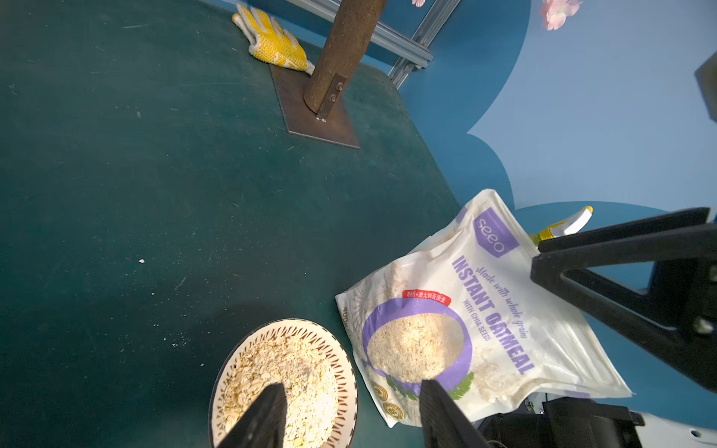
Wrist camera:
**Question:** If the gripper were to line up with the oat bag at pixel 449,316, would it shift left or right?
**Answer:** Right

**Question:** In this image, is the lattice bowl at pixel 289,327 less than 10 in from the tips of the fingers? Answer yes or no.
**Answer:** Yes

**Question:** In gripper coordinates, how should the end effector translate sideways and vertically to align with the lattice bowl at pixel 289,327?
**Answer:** Left by 5.5 cm, down by 7.1 cm

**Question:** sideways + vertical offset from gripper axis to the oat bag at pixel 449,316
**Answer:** Right by 7.9 cm, down by 5.6 cm

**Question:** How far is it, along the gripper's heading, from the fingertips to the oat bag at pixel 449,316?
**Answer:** 9.7 cm

